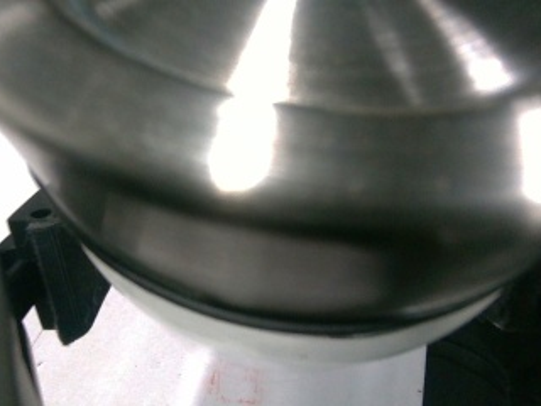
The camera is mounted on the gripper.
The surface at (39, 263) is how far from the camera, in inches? I'd estimate 2.8 in.
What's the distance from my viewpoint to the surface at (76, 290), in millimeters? The camera is 78 mm from the surface at (76, 290).
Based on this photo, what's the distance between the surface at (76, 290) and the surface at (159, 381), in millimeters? My estimate is 128 mm.
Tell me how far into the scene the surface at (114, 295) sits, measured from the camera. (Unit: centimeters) Roughly 20.1 cm from the viewpoint.
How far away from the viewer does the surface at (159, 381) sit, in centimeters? 18.2 cm or so.
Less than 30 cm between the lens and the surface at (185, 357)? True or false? True
